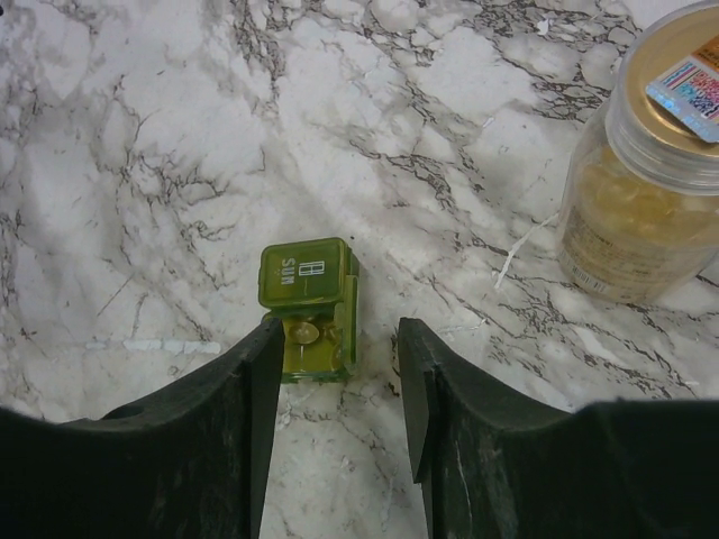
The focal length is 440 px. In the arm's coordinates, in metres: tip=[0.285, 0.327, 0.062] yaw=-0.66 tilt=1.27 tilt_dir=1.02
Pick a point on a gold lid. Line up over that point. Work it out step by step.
Gold lid: pixel (672, 42)
Going straight down, the gripper lands at: (379, 350)
Offset right in the picture ≈ 0.093 m
Offset up in the picture ≈ 0.042 m
Picture right, in the arm's axes = (cos(yaw), sin(yaw)) = (cos(-0.66), sin(-0.66)) = (0.790, -0.613)
Picture up, in the arm's axes = (-sin(yaw), cos(yaw)) = (0.613, 0.790)
Move = offset right × picture right + offset up × picture up = 0.093 × (0.790, -0.613) + 0.042 × (0.613, 0.790) = (0.099, -0.024) m
Goal = tip + move = (0.285, 0.327) + (0.099, -0.024) = (0.384, 0.303) m
Distance to move = √(0.099² + (-0.024)²) = 0.102 m
Lined up to begin with (within 0.02 m)? 0.102 ≥ 0.02, so no
